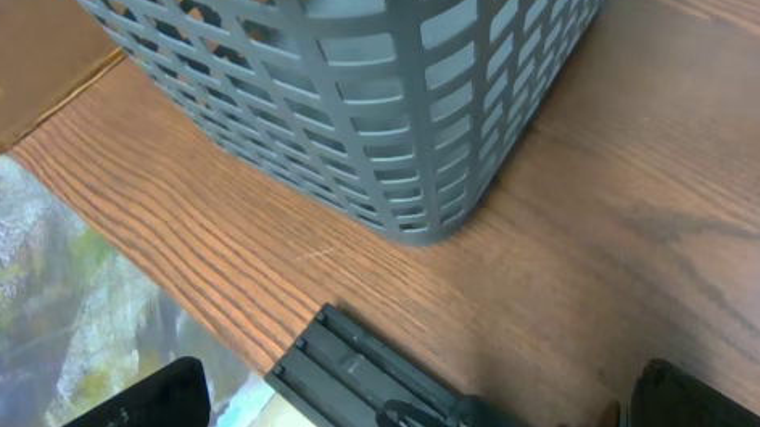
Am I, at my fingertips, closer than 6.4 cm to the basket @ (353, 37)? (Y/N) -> N
